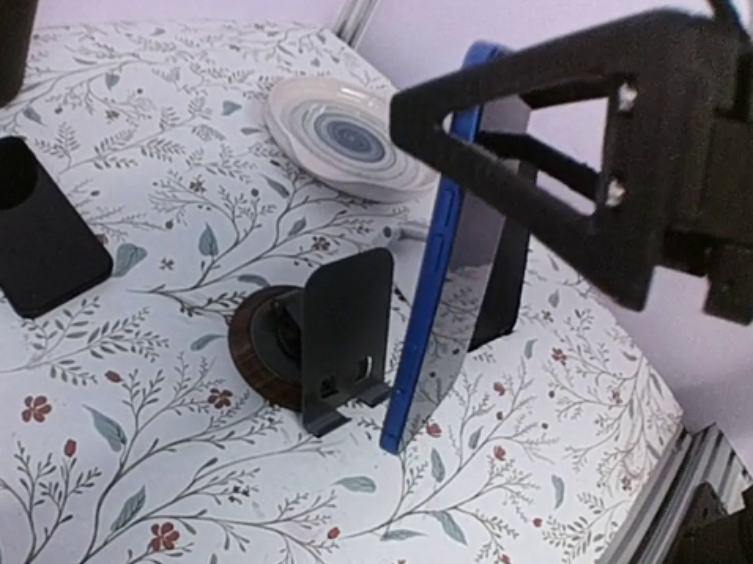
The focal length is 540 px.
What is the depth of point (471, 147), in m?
0.124
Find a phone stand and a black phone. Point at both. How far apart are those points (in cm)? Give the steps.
Phone stand: pixel (306, 347), depth ≈ 28.0 cm
Black phone: pixel (41, 251), depth ≈ 30.4 cm
Offset in the image plane ≈ 17.4 cm
Depth offset = 30.4 − 28.0 = 2.4 cm
Total distance = √(offset in the image plane² + depth offset²) = √(17.4² + 2.4²) = 17.6 cm
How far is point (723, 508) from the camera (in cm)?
41.8
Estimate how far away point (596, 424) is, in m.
0.416
